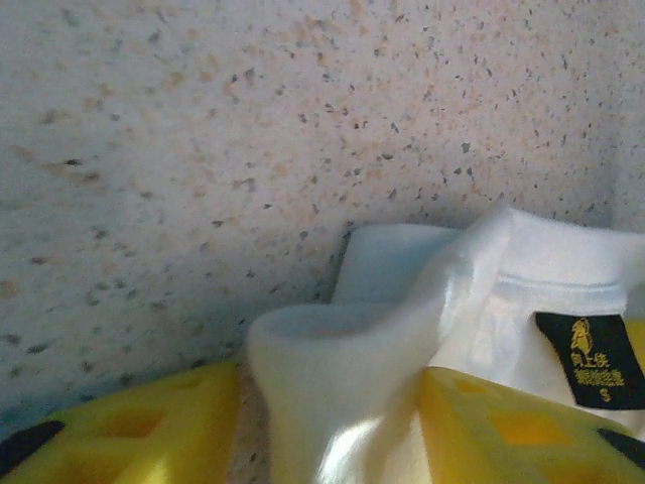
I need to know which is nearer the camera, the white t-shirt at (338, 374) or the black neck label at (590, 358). the white t-shirt
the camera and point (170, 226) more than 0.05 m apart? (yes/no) yes
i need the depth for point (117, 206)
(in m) approx. 0.077 m
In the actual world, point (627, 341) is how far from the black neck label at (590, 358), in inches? approx. 0.7 in
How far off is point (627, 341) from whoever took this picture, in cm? approx. 13.8 cm
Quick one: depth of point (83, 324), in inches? approx. 3.0 in
